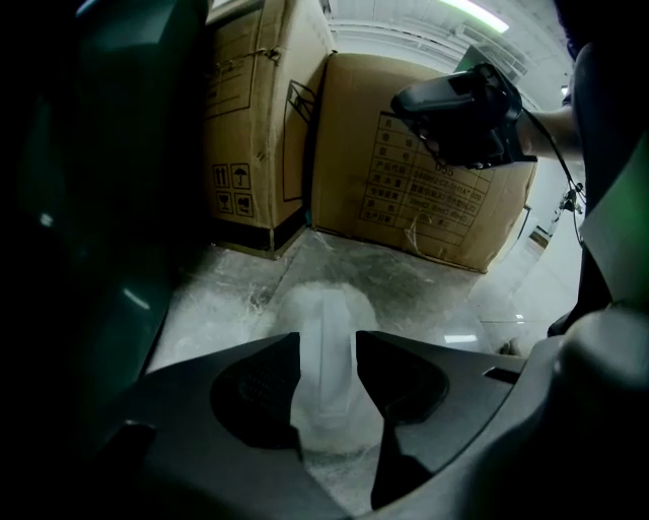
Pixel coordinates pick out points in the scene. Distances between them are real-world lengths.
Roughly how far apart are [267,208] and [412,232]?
336mm

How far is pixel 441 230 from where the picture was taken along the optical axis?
0.32 meters

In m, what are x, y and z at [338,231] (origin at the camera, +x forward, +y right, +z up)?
(0.409, 0.037, 0.080)

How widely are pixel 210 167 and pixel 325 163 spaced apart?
23.9 cm

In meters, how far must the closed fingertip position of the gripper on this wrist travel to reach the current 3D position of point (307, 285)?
0.16

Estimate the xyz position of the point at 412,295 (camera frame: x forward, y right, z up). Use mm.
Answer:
(269, 169, -67)

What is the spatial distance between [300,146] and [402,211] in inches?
10.54

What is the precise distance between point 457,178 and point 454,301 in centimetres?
26.3

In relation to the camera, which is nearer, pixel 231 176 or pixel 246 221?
pixel 231 176

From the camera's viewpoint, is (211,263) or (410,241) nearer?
(211,263)

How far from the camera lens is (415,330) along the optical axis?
210 mm

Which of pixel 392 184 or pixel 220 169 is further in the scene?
pixel 392 184

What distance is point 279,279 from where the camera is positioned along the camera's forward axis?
0.883ft

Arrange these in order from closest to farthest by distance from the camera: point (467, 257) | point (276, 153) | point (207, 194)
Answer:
1. point (276, 153)
2. point (207, 194)
3. point (467, 257)

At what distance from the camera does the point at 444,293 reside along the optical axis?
27.8 centimetres

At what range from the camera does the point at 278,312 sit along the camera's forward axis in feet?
0.71

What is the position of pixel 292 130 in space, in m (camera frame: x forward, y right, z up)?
(0.221, -0.057, 0.230)

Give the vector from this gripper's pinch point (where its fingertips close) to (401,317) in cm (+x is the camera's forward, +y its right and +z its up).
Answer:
(11.8, 11.7, -4.0)

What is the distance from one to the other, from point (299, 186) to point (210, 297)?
295mm

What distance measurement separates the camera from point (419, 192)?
292 mm

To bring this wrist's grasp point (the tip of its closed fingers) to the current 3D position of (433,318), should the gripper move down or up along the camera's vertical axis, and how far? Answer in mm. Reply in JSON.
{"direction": "down", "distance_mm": 48}

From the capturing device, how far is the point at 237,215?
0.894 ft

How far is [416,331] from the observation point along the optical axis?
0.21 metres

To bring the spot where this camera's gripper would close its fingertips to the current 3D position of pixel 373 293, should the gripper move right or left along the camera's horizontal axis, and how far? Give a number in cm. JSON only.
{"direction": "right", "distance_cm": 8.1}

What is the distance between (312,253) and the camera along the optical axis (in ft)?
1.13

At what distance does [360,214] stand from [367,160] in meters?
0.13

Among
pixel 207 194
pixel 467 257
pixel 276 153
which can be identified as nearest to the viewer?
pixel 276 153
